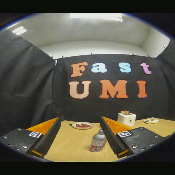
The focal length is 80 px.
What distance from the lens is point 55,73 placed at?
120.1 centimetres

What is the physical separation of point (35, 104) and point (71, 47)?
5.366 ft

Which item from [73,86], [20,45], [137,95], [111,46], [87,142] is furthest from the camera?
[111,46]

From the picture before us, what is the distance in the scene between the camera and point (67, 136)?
0.480 meters

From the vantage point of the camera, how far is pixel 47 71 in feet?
3.422

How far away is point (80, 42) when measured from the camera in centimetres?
167.1

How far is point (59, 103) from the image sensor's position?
3.612 ft

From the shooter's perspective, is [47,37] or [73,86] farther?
[47,37]

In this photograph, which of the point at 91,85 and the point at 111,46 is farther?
the point at 111,46

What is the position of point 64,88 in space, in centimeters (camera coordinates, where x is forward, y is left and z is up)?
(116.0, 34.7, -1.7)

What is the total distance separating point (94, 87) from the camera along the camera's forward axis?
105.1cm

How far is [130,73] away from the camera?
976mm

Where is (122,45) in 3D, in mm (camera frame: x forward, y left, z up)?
(1457, -845, 1121)

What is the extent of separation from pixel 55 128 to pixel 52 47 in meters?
2.402

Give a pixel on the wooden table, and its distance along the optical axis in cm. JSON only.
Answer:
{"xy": [71, 146], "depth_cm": 33.3}

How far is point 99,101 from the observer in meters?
0.989

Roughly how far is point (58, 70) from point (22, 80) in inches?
25.45

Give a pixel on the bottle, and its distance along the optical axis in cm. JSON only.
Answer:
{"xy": [98, 142], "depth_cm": 26.8}

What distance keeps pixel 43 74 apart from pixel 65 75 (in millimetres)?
348
